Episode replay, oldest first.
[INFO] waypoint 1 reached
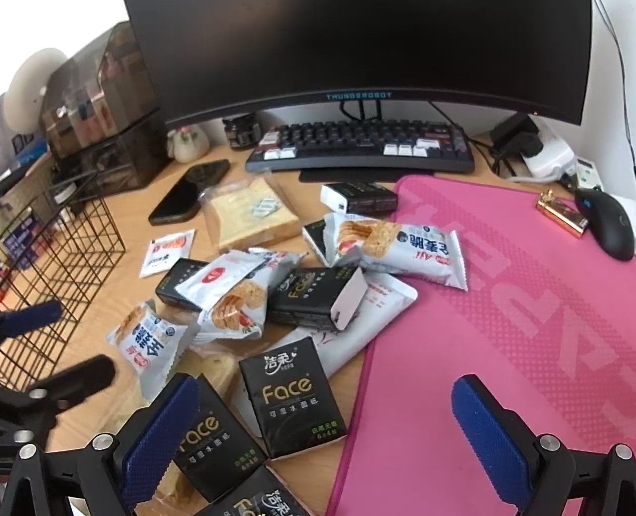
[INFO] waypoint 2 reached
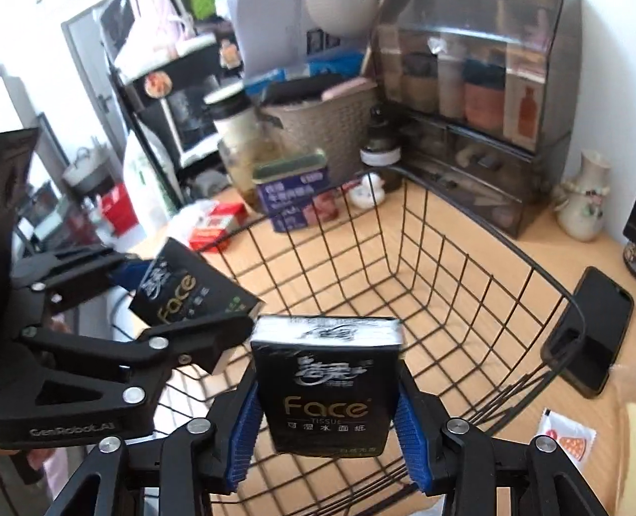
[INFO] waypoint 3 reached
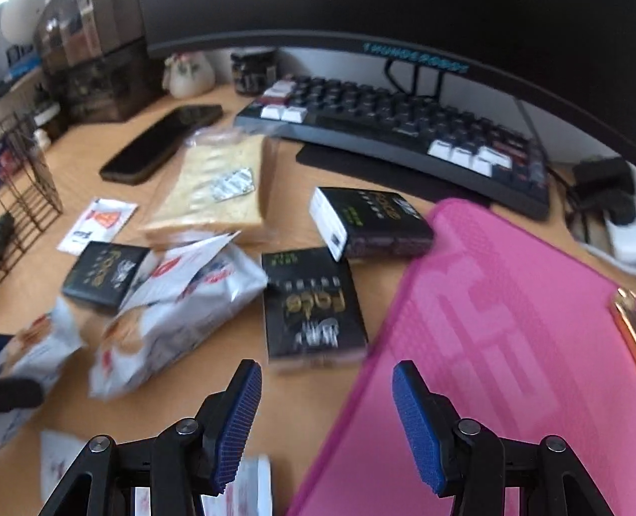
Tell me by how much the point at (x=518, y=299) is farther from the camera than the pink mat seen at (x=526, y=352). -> 2.3 cm.
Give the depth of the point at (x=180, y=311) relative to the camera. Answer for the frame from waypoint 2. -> 14.4 cm.
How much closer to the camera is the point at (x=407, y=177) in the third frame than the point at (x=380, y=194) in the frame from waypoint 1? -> 5.4 cm.
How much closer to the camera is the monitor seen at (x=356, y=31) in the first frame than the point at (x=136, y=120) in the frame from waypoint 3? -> 10.1 cm.
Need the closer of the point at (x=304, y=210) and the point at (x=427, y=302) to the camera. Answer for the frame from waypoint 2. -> The point at (x=427, y=302).
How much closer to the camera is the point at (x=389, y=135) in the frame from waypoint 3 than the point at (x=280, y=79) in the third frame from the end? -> 6.7 cm.
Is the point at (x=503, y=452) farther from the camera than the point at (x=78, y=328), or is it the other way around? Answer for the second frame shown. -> The point at (x=78, y=328).
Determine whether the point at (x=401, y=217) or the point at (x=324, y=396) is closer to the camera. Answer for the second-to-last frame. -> The point at (x=324, y=396).
